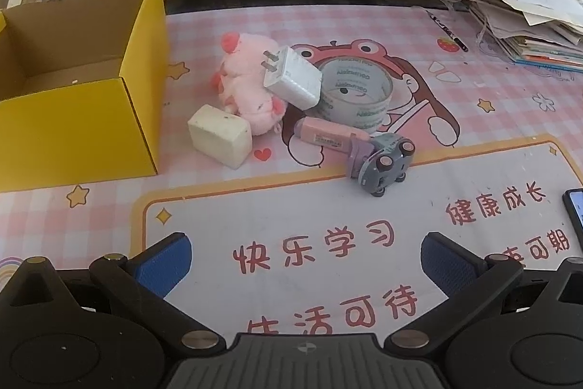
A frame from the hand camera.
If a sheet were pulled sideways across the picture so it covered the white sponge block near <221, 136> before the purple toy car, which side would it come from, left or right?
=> left
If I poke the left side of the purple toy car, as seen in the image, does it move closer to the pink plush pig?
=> no
